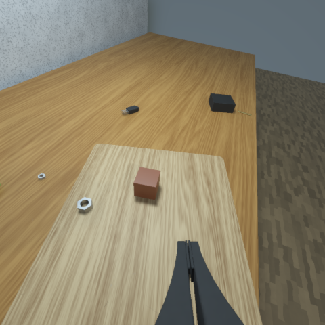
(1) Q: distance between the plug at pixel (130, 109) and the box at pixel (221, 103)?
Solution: Roughly 25.6 centimetres in a straight line.
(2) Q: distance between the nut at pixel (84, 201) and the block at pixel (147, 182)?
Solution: Roughly 10.2 centimetres in a straight line.
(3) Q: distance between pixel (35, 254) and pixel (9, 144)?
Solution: Roughly 24.6 centimetres in a straight line.
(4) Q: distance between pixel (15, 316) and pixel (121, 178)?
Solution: Roughly 20.4 centimetres in a straight line.
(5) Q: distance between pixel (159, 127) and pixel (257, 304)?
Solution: Roughly 37.5 centimetres in a straight line.
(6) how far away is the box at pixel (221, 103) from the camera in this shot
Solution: 51.5 centimetres from the camera.
